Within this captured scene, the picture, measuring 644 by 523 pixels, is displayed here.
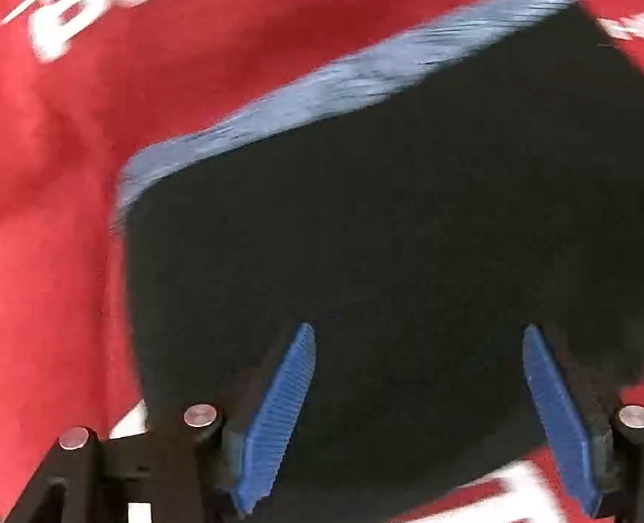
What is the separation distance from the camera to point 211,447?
0.260ft

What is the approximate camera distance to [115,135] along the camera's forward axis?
338 millimetres

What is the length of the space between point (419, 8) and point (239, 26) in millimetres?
134

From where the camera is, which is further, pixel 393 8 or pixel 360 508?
pixel 393 8

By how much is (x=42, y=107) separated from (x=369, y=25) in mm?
267

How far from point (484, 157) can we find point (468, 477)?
0.526ft

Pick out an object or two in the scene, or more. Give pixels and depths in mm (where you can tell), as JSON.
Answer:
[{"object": "blue patterned band", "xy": [341, 77]}, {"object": "pants", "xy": [415, 224], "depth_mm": 221}]

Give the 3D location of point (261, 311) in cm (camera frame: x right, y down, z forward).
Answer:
(-3.1, 2.6, 23.1)

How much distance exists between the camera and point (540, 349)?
0.094 m

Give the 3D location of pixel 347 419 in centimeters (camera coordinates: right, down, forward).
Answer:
(0.9, 7.3, 20.0)

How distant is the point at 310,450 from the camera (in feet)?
0.658

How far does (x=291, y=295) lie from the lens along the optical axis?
22.8 centimetres

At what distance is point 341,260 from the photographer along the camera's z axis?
0.744 feet

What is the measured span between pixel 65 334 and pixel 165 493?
0.322 m

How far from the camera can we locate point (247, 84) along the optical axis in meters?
0.332

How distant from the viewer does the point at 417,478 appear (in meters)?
0.185

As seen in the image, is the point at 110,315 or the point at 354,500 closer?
the point at 354,500

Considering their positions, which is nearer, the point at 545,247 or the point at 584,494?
the point at 584,494
